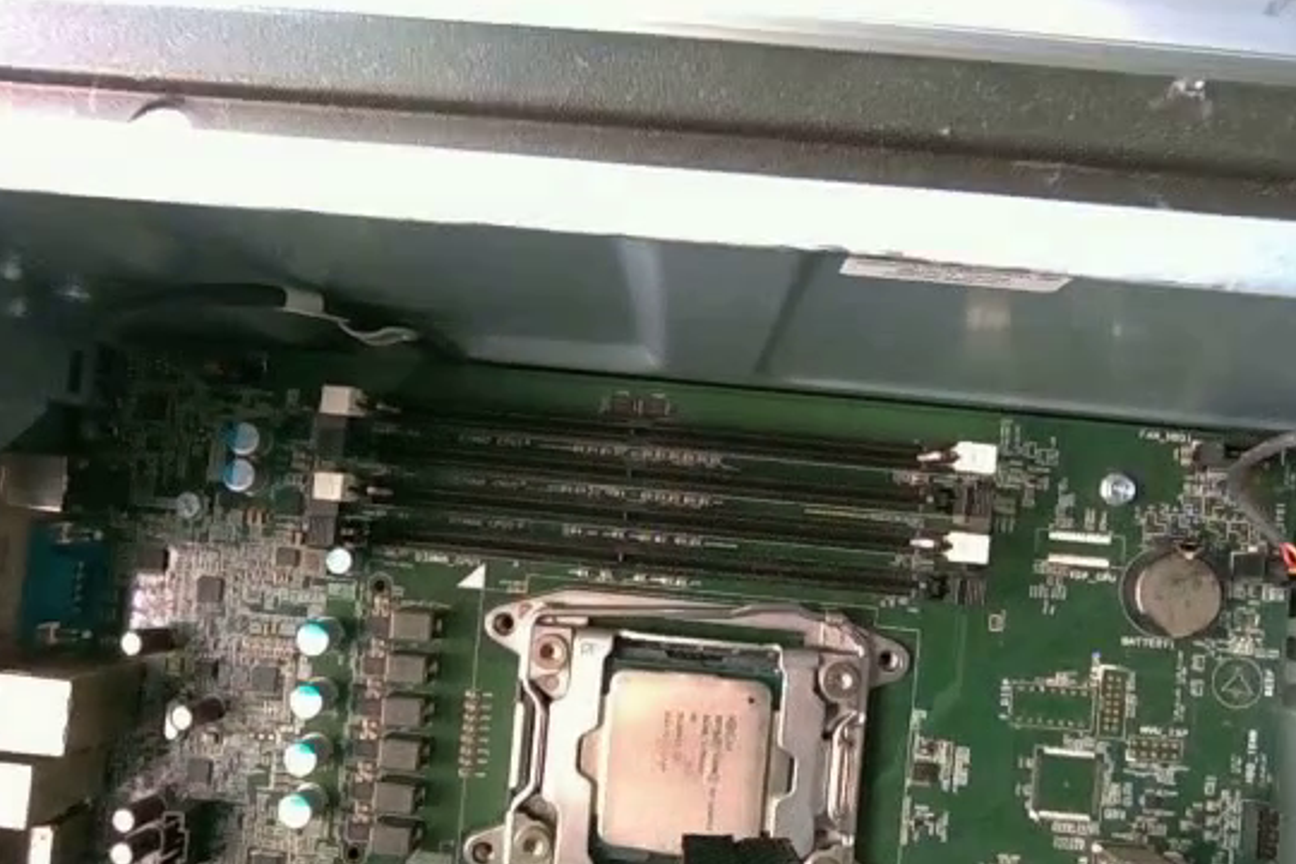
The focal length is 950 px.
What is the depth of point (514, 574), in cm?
23.4
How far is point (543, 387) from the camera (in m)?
0.236
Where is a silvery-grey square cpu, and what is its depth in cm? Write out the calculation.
Position in the image: (685, 754)
Edges: (670, 854), (683, 672)
Apparent span = √((683 − 670)² + (854 − 672)²) = 182 px
Actual span ≈ 4.3 cm
Depth = focal length × actual span / apparent span = 950 × 4.3 / 182 = 22.4 cm
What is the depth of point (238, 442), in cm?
22.9
